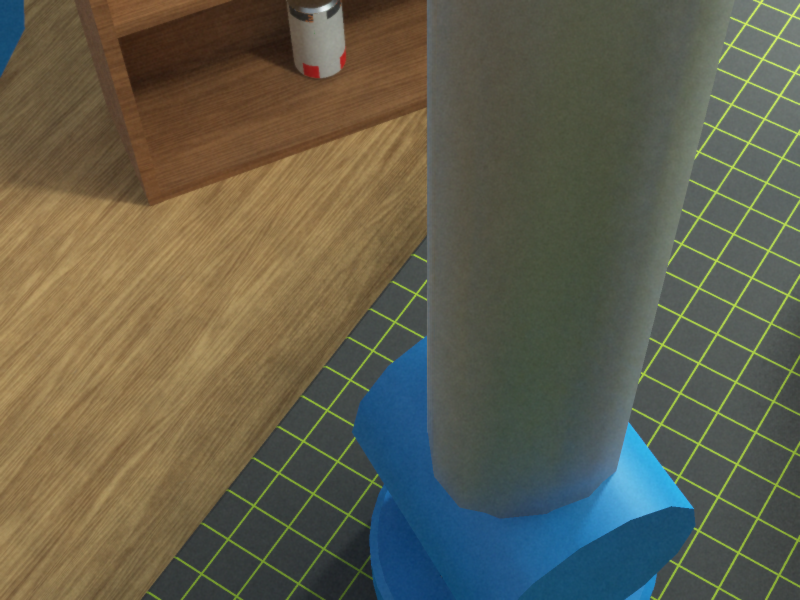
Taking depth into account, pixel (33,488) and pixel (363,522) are 0.856 m apart.
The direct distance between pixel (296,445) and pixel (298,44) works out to 1.057 m.
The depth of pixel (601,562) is 0.568 m.
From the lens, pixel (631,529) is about 0.555 m away.
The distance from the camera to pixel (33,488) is 1.476 m.
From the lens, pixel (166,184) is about 1.672 m away.
